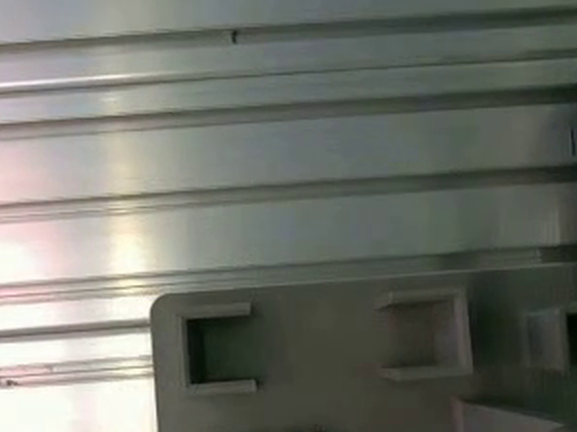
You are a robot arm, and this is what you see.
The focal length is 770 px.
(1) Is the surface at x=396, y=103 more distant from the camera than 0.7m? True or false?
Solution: False
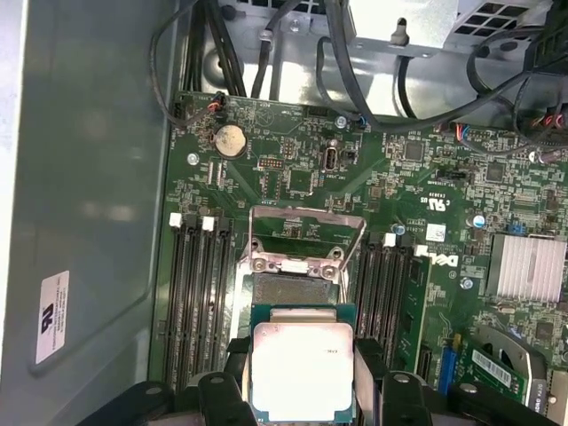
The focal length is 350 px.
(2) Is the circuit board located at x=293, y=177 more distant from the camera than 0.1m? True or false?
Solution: True
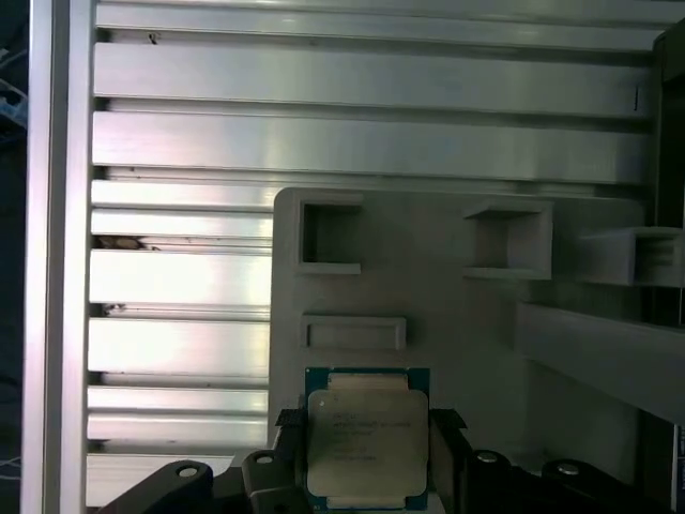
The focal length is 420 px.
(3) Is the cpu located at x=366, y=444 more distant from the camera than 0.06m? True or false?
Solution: True
